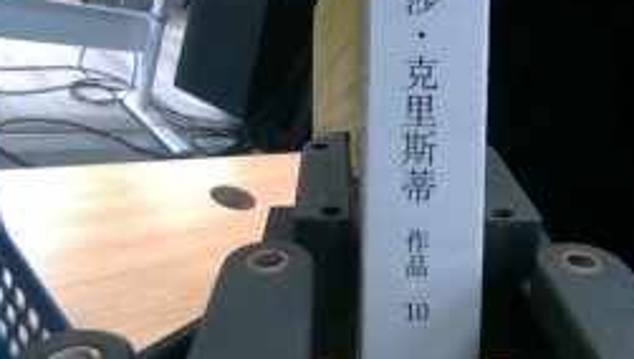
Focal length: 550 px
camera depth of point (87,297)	396 millimeters
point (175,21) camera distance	3001 millimeters
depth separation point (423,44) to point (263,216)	502 millimeters
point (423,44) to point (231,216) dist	495 millimeters
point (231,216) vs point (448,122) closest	Point (448,122)
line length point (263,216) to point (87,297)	212 millimeters
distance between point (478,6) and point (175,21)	3142 millimeters
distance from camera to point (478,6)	70 millimeters
